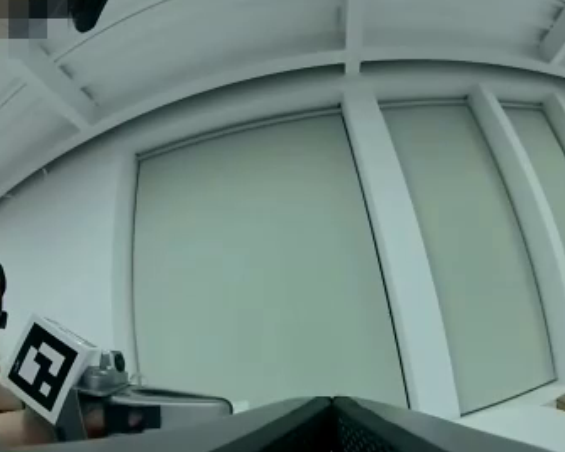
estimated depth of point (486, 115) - 1.54 m
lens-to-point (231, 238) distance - 1.62 m
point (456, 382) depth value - 1.04 m
